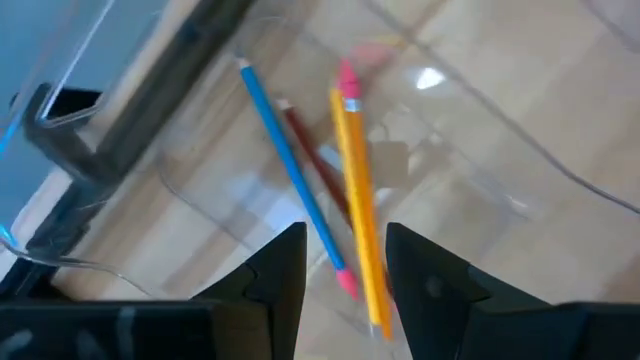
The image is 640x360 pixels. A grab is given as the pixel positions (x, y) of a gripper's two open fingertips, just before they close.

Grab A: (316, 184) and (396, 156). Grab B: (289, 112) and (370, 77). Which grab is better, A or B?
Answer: A

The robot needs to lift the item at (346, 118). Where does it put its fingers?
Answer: [[336, 187], [383, 186]]

